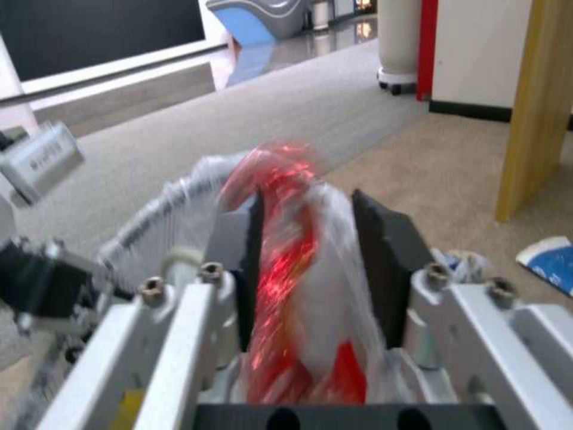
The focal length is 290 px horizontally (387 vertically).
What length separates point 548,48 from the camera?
625 mm

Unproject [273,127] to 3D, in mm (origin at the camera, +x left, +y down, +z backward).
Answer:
(82, -393, -1710)

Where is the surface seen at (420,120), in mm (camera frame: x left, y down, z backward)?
(-661, -355, -1418)

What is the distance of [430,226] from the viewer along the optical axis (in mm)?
804

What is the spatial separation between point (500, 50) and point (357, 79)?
4.004 feet

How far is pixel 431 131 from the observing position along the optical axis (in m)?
1.30

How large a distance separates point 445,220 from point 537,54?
0.35m

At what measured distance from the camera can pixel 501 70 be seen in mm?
1192

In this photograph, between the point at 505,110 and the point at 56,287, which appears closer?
the point at 56,287

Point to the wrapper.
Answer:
(280, 257)

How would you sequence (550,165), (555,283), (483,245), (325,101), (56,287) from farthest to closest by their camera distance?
(325,101), (550,165), (483,245), (555,283), (56,287)

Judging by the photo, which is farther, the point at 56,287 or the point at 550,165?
the point at 550,165

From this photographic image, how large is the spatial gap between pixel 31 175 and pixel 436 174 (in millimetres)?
1086

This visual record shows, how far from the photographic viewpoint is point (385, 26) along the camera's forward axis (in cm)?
170.4

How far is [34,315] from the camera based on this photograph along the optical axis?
131 mm

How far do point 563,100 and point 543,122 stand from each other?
0.15 m

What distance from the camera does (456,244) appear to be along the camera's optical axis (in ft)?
2.41

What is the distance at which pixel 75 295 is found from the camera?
14.7cm
